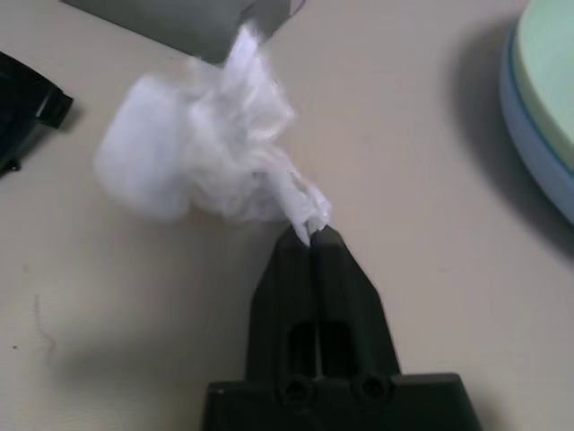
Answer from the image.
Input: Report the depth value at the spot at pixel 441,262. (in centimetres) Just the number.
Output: 12.0
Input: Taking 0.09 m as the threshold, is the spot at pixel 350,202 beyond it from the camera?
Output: yes
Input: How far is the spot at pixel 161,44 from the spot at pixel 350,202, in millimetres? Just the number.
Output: 124
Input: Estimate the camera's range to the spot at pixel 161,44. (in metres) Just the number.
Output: 0.173
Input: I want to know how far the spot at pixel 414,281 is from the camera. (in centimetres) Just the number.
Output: 11.6
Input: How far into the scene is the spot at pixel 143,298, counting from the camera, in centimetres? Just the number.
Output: 10.9
